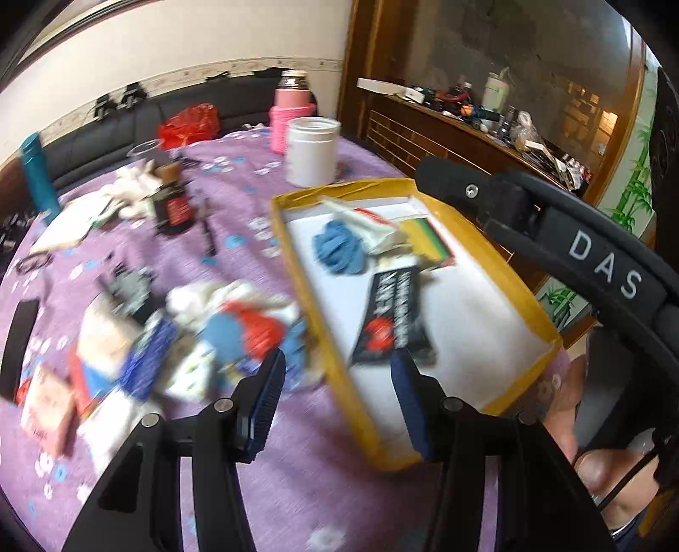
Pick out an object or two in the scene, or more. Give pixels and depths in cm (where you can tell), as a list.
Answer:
- red label (174,208): 27.7 cm
- yellow-rimmed box (297,272): 23.4 cm
- blue cloth (340,251): 26.9 cm
- teal bottle (38,174)
- yellow-green-red pack (429,240): 31.1 cm
- white jar (312,155): 36.7 cm

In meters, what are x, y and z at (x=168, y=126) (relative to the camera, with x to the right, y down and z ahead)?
(-0.790, -0.741, 0.851)

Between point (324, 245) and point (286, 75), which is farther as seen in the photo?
point (286, 75)

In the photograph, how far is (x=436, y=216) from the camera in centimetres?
35.9

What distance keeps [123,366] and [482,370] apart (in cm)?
32.0

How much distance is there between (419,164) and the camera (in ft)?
0.36

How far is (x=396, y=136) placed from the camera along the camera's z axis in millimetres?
1053

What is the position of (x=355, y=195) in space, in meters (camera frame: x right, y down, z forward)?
(0.024, -0.129, 0.358)

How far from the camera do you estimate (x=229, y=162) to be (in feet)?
1.51

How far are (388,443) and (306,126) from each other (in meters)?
0.42

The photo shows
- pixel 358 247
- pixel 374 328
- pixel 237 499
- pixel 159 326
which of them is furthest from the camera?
pixel 358 247

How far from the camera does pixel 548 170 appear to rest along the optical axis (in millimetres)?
575

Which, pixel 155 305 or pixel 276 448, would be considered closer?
pixel 276 448

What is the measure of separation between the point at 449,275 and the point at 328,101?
178.4 cm

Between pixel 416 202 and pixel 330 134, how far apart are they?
172 millimetres

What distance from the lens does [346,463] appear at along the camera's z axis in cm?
16.6

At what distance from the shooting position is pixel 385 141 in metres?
1.14

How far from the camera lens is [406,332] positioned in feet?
0.68
